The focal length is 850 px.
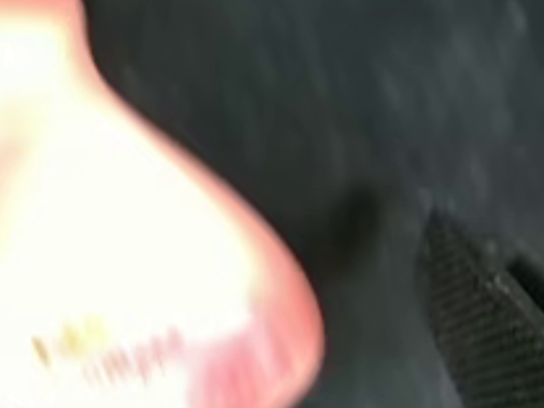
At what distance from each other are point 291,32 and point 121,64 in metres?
0.026

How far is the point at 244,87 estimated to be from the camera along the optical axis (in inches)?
5.38

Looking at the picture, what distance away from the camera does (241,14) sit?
0.422 feet

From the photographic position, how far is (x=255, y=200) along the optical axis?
152mm

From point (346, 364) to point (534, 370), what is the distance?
0.281ft

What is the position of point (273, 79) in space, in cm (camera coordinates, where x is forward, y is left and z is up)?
(13.7, 0.1, 1.9)

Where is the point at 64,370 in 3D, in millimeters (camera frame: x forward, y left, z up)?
(120, 30, -24)

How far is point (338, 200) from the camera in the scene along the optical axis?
6.19 inches

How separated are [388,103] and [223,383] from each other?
0.170 feet

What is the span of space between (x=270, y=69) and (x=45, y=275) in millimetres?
49

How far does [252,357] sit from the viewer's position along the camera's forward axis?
0.135 meters

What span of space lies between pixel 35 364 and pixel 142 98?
0.044m

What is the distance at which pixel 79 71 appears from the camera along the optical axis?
0.346 ft

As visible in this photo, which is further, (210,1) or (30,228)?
(210,1)

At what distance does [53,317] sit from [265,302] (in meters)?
0.035

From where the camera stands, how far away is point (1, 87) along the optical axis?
98 mm

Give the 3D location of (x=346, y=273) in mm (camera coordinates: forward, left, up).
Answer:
(170, -13, -13)

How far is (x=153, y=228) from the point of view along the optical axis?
0.115 metres

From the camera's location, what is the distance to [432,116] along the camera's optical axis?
15.1 cm

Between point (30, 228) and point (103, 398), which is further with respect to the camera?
point (103, 398)
